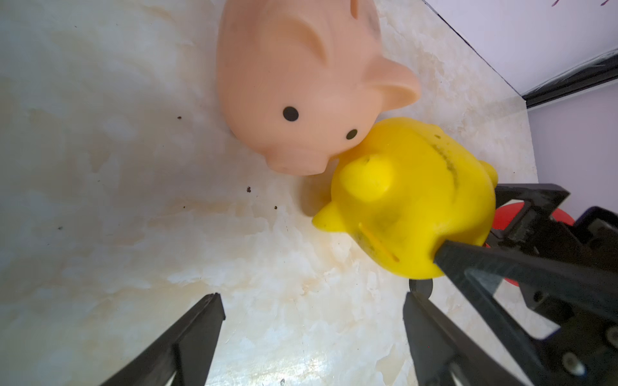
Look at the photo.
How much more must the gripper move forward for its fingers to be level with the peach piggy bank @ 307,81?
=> About 1.8 inches along the axis.
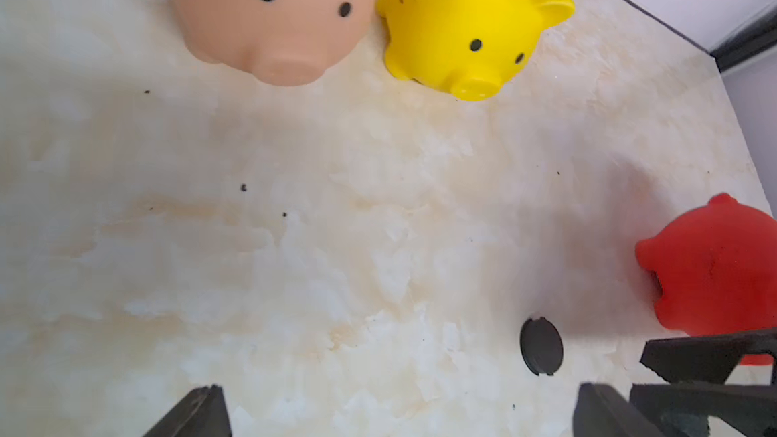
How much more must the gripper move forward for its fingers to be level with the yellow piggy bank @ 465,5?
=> About 8.1 inches along the axis.
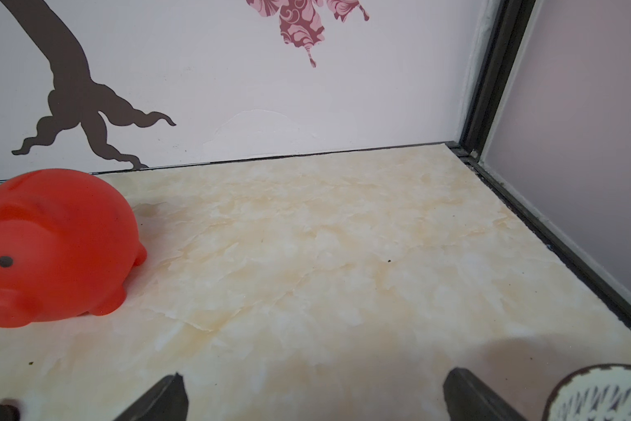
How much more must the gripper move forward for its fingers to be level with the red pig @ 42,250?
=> About 3.9 inches along the axis.
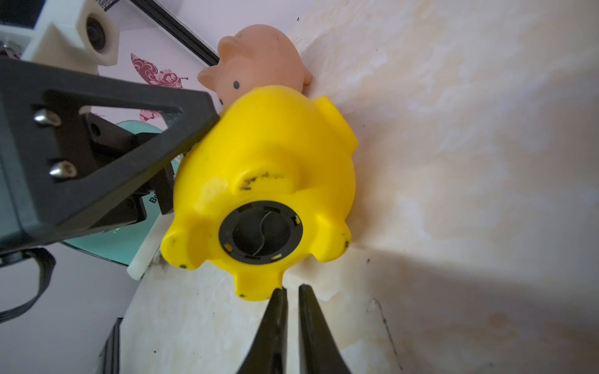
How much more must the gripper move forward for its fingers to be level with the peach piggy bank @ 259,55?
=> About 7.4 inches along the axis.
